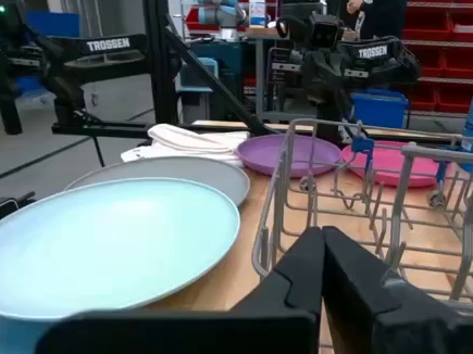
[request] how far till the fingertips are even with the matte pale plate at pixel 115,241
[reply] around 0.266 meters
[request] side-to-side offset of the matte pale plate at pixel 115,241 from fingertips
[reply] left 0.216 meters
